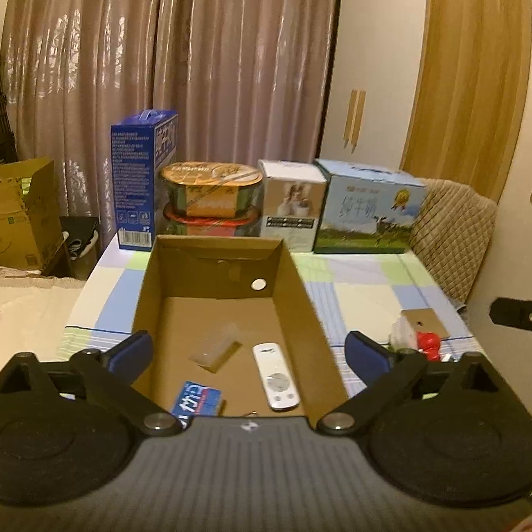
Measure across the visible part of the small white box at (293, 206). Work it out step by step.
True size ≈ 13.3 cm
Edges: (263, 204), (322, 208)
Size in the image = √((322 − 263)² + (208 − 204)²) = 59 px
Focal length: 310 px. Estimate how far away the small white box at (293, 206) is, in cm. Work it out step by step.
Depth = focal length × true size ÷ size in the image = 310 × 13.3 ÷ 59 = 69.9 cm
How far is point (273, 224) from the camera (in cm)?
67.3
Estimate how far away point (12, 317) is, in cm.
74.9
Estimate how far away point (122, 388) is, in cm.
7.2
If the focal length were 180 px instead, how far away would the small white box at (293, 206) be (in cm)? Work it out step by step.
Depth = focal length × true size ÷ size in the image = 180 × 13.3 ÷ 59 = 40.6 cm
